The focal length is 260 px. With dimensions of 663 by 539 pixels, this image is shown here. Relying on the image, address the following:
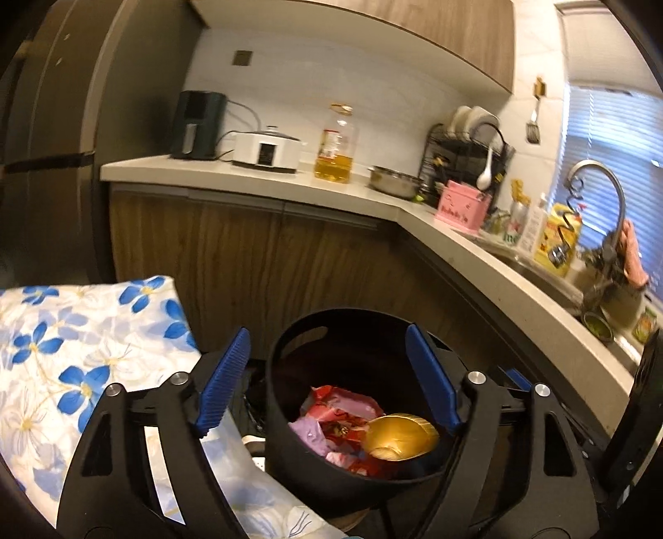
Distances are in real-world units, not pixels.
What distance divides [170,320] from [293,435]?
0.263 m

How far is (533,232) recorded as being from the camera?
68.1 centimetres

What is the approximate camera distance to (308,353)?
1.012 feet

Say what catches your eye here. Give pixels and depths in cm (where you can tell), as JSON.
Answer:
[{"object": "black round trash bin", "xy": [286, 365]}, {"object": "gold paper bowl", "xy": [400, 435], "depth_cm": 22.5}, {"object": "air fryer", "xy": [197, 124], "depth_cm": 79.3}, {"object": "blue-flowered cloth", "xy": [75, 352]}]

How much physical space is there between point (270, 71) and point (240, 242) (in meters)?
0.901

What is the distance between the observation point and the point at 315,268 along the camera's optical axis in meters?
0.806

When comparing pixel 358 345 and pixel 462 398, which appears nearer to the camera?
pixel 462 398

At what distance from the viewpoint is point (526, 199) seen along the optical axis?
2.443 ft

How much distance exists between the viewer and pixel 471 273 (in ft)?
1.321

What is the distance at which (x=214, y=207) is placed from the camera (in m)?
0.675

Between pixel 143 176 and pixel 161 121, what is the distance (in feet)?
1.596

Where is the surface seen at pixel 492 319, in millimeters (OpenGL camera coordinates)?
(284, -95, -365)

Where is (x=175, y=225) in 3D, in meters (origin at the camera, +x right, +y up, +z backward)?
(-0.474, 0.120, -0.672)

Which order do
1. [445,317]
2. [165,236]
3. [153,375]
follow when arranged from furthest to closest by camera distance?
1. [165,236]
2. [445,317]
3. [153,375]

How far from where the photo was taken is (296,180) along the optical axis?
74.7 cm

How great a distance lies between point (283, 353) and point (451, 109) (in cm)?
151.2

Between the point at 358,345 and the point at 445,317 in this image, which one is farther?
the point at 445,317

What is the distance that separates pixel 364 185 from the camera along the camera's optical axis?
3.935ft
